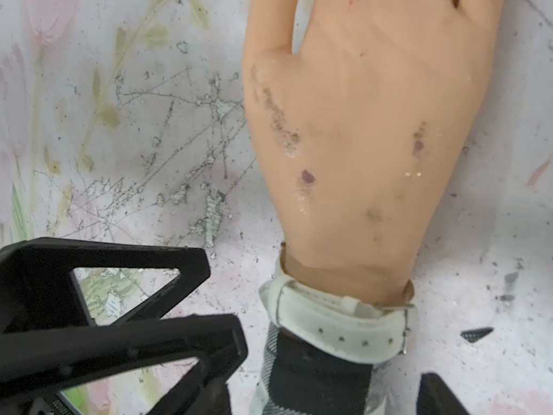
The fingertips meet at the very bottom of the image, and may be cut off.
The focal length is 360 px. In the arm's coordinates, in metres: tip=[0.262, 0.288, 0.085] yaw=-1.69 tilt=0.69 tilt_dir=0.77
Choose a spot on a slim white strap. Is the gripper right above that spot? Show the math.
Slim white strap: pixel (358, 331)
Where the gripper would land: (359, 361)
Error right in the picture: about 0.000 m
Error up in the picture: about 0.009 m
Picture right, in the arm's axes = (cos(yaw), sin(yaw)) = (cos(-1.69), sin(-1.69)) = (-0.119, -0.993)
Picture up, in the arm's axes = (-sin(yaw), cos(yaw)) = (0.993, -0.119)
Move = error right * picture right + error up * picture up = 0.000 * (-0.119, -0.993) + 0.009 * (0.993, -0.119) = (0.009, -0.001) m
Goal = tip + move = (0.262, 0.288) + (0.009, -0.001) = (0.271, 0.287) m
Distance to move = sqrt(0.009^2 + (-0.001)^2) = 0.009 m
Lined up (within 0.02 m)? 0.009 < 0.02, so yes
